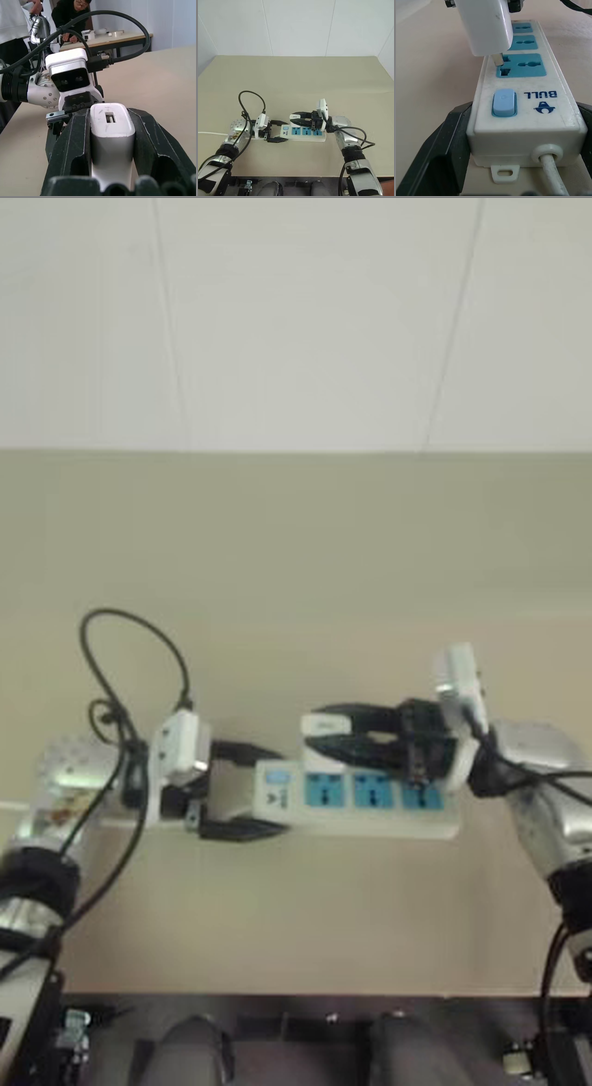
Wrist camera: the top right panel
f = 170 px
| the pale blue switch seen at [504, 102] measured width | 1.2 centimetres. |
